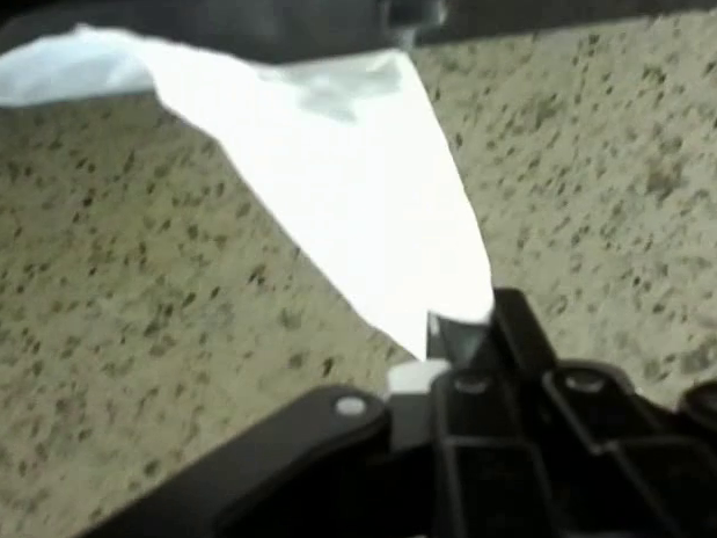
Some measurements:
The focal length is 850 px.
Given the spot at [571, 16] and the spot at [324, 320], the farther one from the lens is the spot at [324, 320].
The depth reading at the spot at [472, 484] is 97 mm.
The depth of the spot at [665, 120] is 257 mm.
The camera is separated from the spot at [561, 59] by 263 mm.
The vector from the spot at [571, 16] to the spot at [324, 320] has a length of 107 mm.
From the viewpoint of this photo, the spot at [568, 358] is 241 mm away.
